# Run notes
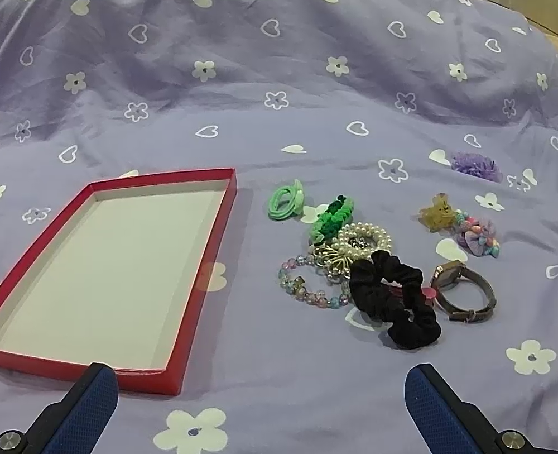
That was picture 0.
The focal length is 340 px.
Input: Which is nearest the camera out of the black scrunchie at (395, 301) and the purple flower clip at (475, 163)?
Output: The black scrunchie.
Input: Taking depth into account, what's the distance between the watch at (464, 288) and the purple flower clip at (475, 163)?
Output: 25.9cm.
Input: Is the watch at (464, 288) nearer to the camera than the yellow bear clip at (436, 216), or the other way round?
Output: The watch.
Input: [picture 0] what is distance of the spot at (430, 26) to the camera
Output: 58.4cm.
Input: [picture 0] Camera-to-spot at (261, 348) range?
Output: 23.0cm.
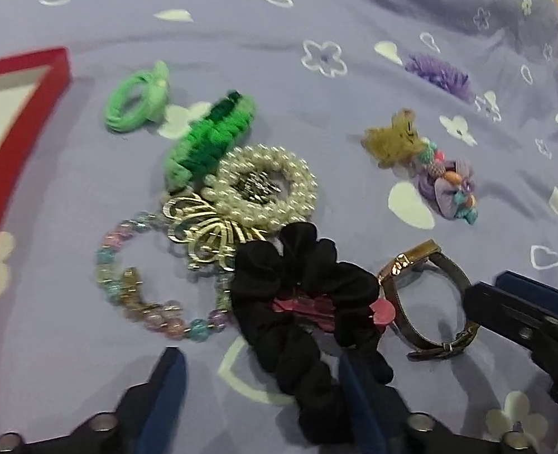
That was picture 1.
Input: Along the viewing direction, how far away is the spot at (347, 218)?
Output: 19.3cm.
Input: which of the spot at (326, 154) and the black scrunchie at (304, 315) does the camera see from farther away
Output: The spot at (326, 154).
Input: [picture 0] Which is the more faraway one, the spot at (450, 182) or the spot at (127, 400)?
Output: The spot at (450, 182).
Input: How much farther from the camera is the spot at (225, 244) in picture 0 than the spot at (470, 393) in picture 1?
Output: 19.6cm.
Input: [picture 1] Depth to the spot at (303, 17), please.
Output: 33.9cm.
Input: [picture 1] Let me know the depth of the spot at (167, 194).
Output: 15.7cm.
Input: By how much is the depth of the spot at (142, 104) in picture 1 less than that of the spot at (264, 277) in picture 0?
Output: 10.7cm.
